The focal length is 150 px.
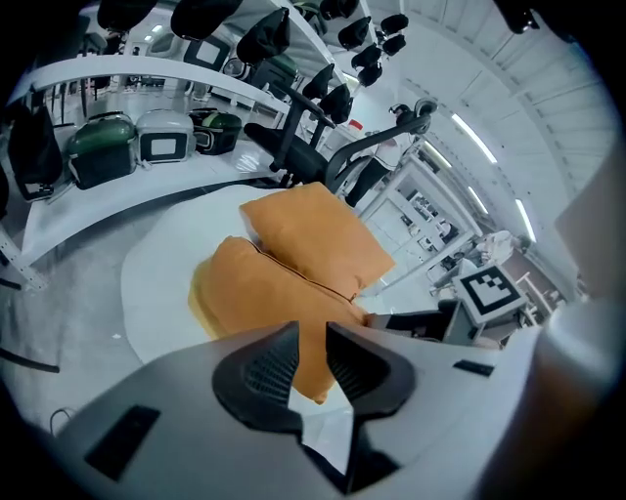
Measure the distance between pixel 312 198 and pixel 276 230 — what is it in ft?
0.70

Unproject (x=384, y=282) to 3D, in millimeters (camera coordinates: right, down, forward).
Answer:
(654, 296, 1235)

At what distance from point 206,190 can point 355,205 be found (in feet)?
6.01

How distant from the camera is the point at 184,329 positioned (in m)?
0.25

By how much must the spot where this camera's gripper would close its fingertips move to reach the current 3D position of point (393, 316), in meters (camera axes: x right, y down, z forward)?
(0.096, 0.032, 0.055)

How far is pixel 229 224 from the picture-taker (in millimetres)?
496

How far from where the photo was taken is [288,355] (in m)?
0.09

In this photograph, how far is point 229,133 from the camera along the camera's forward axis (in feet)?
2.42

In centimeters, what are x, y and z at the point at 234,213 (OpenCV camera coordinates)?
(-30.3, -14.3, 53.2)

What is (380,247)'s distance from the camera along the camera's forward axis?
0.54 meters

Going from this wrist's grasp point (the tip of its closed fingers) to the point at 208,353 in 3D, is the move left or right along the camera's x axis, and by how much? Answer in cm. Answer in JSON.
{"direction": "left", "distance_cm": 5.9}

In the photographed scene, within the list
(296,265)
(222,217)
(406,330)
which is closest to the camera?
(406,330)

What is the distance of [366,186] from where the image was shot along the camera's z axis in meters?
1.77

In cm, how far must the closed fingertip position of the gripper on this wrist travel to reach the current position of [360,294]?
49.9

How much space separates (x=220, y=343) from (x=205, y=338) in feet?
1.01

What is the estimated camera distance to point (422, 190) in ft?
3.71

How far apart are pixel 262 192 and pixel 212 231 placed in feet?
1.05

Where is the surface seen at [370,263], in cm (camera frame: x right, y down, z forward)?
(19.8, 4.5, 48.3)

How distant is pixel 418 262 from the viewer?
2345 mm

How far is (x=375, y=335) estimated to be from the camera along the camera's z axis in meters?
0.08

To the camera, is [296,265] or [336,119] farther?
[336,119]

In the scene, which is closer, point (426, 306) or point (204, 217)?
point (204, 217)

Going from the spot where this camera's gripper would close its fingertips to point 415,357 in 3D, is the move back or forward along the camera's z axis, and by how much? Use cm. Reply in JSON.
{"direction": "back", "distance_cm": 5.9}

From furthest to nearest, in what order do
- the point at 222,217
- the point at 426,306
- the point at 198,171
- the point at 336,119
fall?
the point at 426,306 → the point at 336,119 → the point at 198,171 → the point at 222,217

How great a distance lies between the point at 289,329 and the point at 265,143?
0.81 metres

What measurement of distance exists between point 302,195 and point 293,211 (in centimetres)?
10.3

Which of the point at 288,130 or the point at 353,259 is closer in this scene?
the point at 353,259
